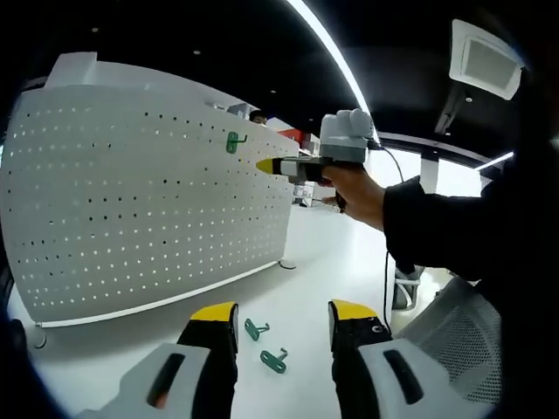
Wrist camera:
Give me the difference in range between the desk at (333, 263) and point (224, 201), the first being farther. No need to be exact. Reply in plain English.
by 0.26 m
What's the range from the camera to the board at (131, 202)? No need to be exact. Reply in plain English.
Approximately 0.21 m.
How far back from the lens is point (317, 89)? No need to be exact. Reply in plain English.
It's 2.85 m away.
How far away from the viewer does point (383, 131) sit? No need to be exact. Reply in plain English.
Around 4.07 m.
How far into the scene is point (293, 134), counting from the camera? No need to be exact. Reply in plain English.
Point (293, 134) sits about 4.55 m away.
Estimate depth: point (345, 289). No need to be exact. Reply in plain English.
Depth: 0.44 m.
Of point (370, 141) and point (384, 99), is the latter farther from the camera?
yes
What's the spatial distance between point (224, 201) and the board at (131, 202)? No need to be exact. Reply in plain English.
Around 0.19 m.
